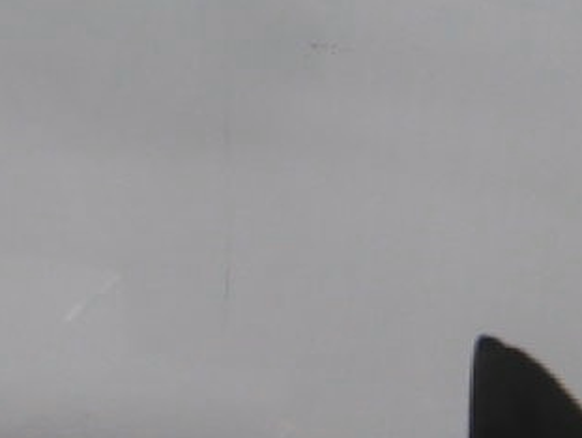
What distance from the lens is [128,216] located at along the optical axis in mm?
333

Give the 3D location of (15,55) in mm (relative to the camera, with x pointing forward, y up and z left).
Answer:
(305, 56, 93)

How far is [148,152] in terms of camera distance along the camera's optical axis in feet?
1.057

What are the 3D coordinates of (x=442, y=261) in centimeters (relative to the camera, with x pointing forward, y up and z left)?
(34.3, -1.5, -5.5)

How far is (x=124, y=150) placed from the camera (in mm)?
322

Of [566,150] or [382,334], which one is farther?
[382,334]

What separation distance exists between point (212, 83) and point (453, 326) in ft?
0.429

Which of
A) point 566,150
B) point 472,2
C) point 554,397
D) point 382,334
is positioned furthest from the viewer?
point 382,334

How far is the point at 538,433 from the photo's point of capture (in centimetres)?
9.9

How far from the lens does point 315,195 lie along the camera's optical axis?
33.1cm

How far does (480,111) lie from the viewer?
1.044ft

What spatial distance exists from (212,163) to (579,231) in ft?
0.432

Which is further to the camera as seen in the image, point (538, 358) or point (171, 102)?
point (538, 358)

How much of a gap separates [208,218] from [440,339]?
0.101 meters

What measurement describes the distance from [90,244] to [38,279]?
0.087ft

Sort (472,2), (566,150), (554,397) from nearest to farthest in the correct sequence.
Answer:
(554,397) → (472,2) → (566,150)

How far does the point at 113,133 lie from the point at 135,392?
11.2 centimetres

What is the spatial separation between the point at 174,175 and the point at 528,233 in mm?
127

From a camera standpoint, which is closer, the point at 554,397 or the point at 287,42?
the point at 554,397

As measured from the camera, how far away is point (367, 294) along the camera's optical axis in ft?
1.146

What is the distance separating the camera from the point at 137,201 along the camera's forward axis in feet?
1.084

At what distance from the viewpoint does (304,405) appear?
0.373 m

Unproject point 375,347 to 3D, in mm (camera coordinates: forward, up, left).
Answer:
(360, -49, -32)
